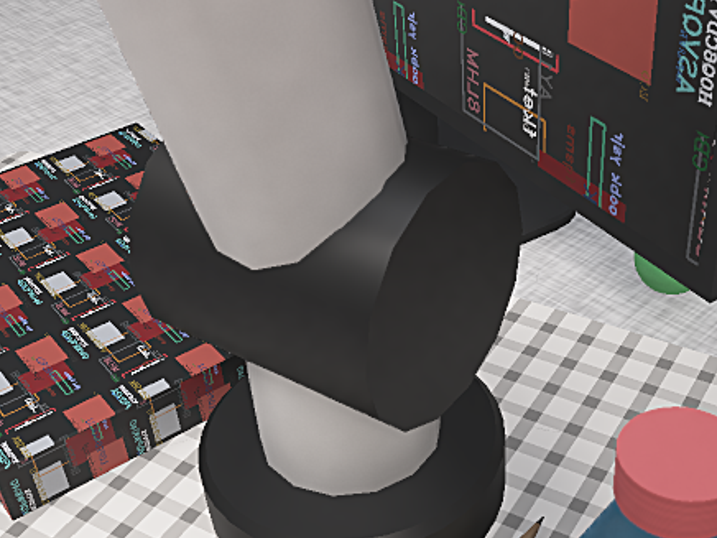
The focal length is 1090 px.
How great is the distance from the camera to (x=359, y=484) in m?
0.431

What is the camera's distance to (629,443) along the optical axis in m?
0.247

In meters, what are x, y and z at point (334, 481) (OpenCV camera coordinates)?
(-0.009, 0.084, 0.429)

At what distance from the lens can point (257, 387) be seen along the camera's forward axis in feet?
1.390

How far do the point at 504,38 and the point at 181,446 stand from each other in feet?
0.789

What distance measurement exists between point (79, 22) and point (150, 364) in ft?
1.682

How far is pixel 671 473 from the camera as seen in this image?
0.782 ft

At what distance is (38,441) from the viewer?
480 mm

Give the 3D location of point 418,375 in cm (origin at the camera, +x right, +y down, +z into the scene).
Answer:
(2.1, 3.8, 38.1)

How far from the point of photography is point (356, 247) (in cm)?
34.8

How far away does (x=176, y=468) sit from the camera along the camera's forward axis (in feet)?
1.652

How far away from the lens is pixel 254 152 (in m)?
0.325
